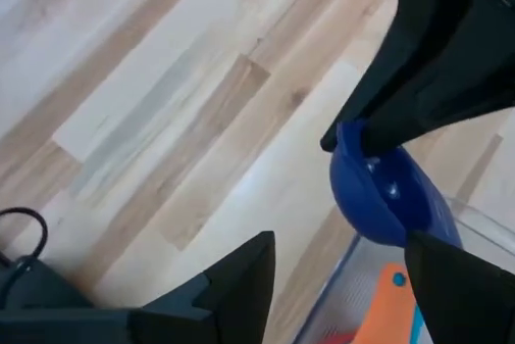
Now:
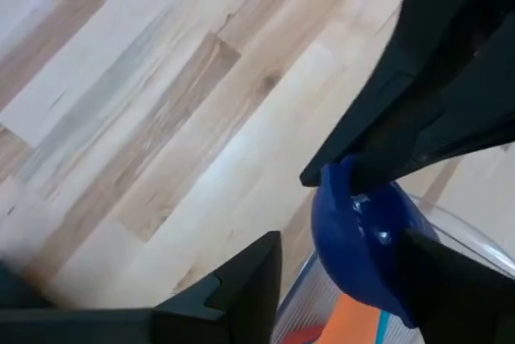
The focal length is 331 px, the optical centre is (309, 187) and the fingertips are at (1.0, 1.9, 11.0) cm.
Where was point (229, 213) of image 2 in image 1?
[261, 223]
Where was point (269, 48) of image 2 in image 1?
[297, 67]
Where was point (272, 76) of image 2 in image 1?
[300, 92]
